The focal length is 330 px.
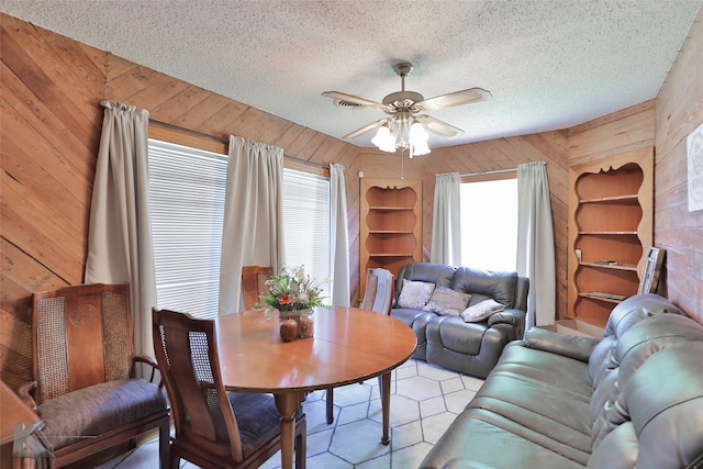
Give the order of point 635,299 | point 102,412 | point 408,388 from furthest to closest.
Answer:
point 408,388
point 635,299
point 102,412

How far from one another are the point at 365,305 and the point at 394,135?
1.59m

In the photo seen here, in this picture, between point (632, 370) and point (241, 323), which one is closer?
point (632, 370)

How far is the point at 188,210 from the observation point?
9.32ft

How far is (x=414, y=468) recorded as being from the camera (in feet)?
6.48

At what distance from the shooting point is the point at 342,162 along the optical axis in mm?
4438

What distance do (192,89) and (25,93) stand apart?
1097mm

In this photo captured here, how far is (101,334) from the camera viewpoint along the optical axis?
2068 millimetres

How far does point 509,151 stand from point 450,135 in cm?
199

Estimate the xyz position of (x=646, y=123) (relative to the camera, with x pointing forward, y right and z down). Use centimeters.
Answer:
(298, 270, -102)

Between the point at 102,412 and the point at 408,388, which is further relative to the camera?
the point at 408,388

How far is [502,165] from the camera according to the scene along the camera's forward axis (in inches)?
166

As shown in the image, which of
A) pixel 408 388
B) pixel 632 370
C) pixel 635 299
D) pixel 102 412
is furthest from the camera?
pixel 408 388

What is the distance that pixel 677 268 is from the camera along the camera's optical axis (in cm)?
217

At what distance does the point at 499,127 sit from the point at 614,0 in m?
2.12

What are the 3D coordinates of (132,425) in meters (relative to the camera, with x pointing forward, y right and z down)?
(1.78, -1.20, 1.05)

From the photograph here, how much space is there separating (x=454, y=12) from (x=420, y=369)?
10.2 ft

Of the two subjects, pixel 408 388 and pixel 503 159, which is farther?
pixel 503 159

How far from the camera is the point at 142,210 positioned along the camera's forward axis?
2354mm

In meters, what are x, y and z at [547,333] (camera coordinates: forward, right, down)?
(2.59, 1.56, 0.79)

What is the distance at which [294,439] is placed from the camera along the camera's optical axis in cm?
172

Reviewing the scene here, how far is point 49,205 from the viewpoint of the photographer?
2.02 m

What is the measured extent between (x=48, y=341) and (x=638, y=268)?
4.53 metres
